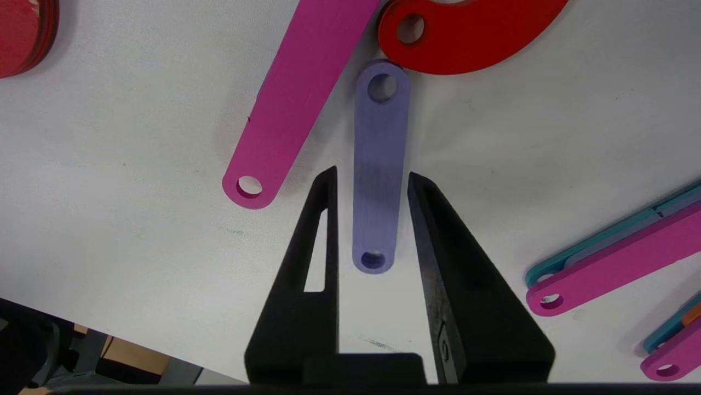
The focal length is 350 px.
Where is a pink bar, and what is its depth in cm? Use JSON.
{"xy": [298, 103], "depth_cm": 11.3}
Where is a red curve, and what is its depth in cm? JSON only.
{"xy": [471, 33], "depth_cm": 10.4}
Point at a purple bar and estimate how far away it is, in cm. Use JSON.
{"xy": [378, 164], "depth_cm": 12.7}
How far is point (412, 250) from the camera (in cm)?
15.5
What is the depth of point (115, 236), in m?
0.160
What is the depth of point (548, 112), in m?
0.122
